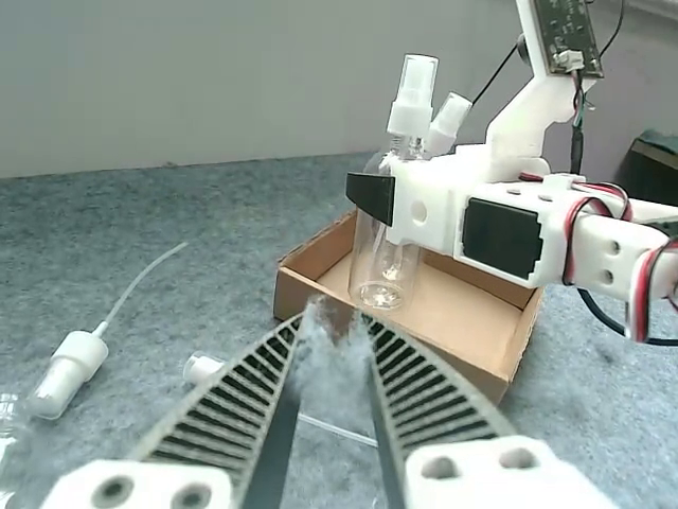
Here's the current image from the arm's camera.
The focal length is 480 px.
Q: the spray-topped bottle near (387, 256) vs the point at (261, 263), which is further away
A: point at (261, 263)
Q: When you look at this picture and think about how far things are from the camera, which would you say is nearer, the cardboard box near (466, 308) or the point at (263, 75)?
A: cardboard box near (466, 308)
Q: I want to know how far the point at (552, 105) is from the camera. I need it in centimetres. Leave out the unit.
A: 19.4
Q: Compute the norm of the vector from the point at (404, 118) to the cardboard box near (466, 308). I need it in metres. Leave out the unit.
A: 0.180
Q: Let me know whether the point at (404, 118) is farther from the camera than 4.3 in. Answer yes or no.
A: yes
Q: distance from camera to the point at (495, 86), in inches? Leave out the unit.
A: 27.6
